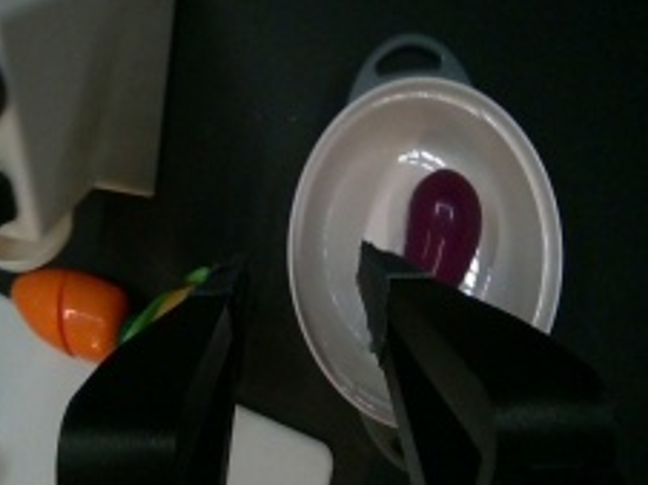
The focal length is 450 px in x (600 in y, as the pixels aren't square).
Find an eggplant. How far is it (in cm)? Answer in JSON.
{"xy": [442, 222], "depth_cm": 21.0}
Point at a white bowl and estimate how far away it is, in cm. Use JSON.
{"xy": [345, 199], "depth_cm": 23.5}
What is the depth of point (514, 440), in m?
0.07
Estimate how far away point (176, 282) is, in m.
0.26
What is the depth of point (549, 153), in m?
0.23
